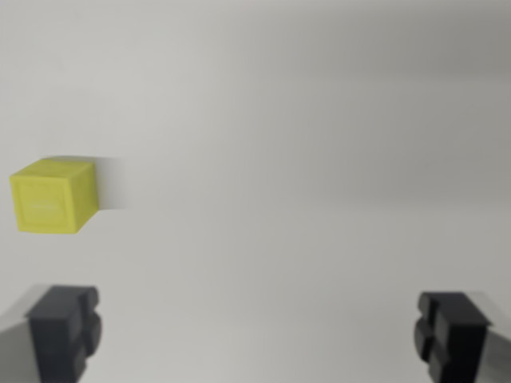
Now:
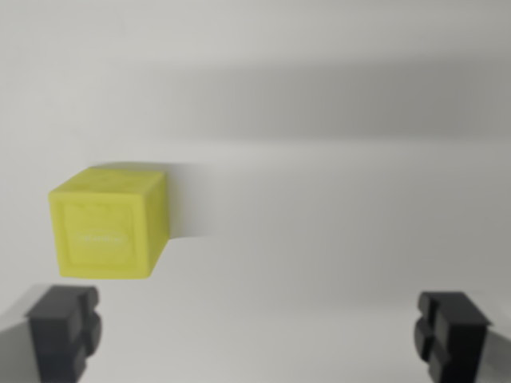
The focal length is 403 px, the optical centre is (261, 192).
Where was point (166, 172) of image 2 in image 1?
[94, 163]
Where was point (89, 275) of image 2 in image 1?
[36, 230]
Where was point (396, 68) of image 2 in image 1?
[247, 97]
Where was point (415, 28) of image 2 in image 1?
[257, 71]
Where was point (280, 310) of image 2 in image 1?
[180, 262]
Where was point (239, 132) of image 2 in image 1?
[143, 137]
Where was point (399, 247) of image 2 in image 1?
[260, 219]
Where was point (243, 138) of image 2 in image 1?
[146, 141]
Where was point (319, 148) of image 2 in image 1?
[200, 149]
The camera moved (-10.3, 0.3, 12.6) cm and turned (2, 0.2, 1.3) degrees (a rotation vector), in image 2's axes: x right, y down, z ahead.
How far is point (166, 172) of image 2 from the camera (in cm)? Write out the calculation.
In image 1: (94, 163)
Lens distortion: small
With the camera's turn undone = (94, 163) rotated by (-2, -0.2, -1.3) degrees = (92, 181)
Disparity in x = 92 - 166 = -74 px
Pixels from centre = 92 - 261 = -169 px
Depth = (focal length × move right - pixels from centre × move ahead) / disparity = (403 × (-10.3) - (-169) × 12.6) / (-74) = (-4150.9 - (-2129.4)) / (-74) = -2021.5 / (-74) = 27.3 cm
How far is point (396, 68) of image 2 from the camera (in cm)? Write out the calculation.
In image 1: (247, 97)
Lens distortion: small
With the camera's turn undone = (247, 97) rotated by (-2, -0.2, -1.3) degrees = (244, 112)
Disparity in x = 244 - 396 = -152 px
Pixels from centre = 244 - 261 = -17 px
Depth = (focal length × move right - pixels from centre × move ahead) / disparity = (403 × (-10.3) - (-17) × 12.6) / (-152) = (-4150.9 - (-214.2)) / (-152) = -3936.7 / (-152) = 25.9 cm
